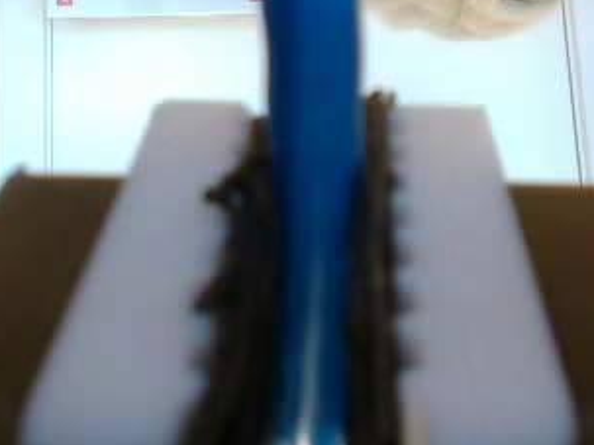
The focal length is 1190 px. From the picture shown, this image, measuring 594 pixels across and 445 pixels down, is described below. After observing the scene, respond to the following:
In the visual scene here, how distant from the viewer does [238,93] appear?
1640 millimetres

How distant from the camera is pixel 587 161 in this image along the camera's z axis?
5.777ft

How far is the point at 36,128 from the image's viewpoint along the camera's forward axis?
1.667 metres

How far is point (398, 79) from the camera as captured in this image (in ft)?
5.854

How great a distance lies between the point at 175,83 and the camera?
64.85 inches

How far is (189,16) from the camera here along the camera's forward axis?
155.5 cm

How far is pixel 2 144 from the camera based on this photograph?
1.672 metres
